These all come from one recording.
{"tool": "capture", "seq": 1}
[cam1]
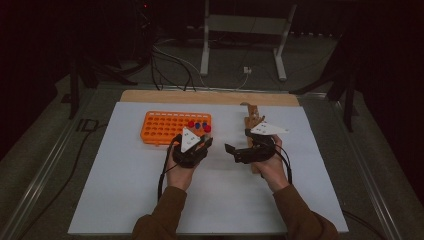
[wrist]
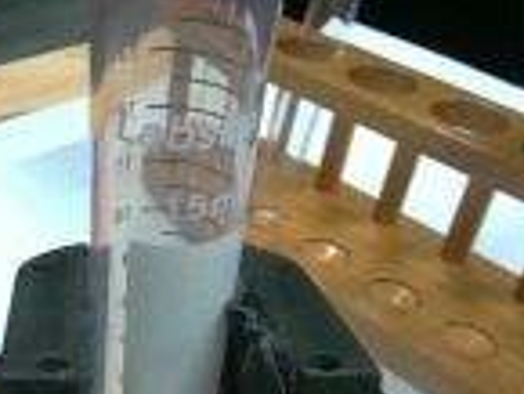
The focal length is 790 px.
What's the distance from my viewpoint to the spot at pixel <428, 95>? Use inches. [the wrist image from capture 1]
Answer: Approximately 10.4 in.
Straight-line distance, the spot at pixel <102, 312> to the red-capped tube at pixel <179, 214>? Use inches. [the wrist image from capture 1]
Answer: Approximately 0.6 in.
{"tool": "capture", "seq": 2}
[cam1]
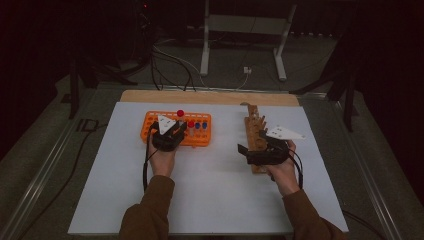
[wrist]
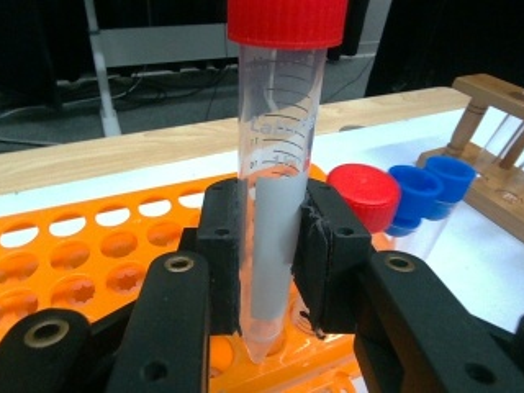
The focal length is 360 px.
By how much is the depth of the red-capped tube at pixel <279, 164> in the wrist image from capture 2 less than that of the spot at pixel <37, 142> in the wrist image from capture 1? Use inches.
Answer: 12.1 in.
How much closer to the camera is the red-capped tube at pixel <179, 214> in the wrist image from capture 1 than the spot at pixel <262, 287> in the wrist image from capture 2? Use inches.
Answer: 0.9 in.
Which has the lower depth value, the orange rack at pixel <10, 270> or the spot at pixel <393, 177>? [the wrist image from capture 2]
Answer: The spot at pixel <393, 177>.
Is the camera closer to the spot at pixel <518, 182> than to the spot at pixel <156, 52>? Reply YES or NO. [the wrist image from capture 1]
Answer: NO.
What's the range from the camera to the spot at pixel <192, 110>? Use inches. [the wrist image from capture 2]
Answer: Approximately 68.4 in.
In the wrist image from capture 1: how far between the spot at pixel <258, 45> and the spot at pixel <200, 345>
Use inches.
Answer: Approximately 1.2 in.
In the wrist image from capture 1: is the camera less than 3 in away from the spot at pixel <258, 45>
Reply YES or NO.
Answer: YES.
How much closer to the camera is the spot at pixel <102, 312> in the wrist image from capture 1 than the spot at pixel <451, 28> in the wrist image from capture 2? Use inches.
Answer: 41.3 in.
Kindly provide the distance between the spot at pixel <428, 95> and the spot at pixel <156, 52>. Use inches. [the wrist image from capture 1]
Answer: Approximately 8.3 in.
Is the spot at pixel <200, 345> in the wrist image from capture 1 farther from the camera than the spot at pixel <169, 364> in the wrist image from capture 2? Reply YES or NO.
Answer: YES.
